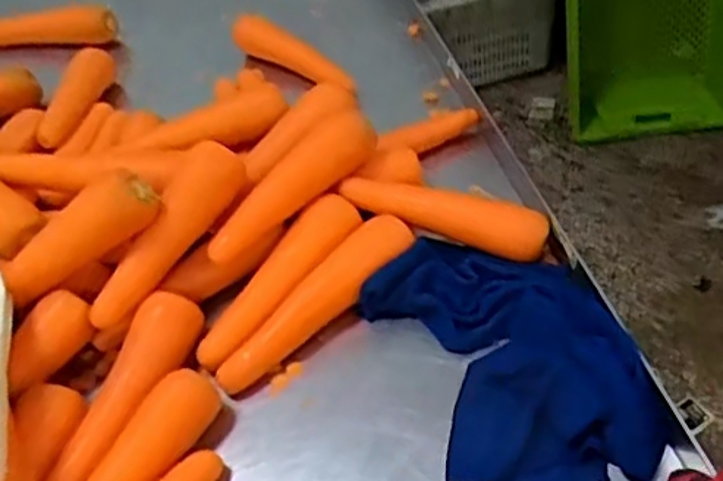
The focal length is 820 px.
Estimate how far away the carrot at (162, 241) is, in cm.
68.8
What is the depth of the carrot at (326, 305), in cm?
69.4
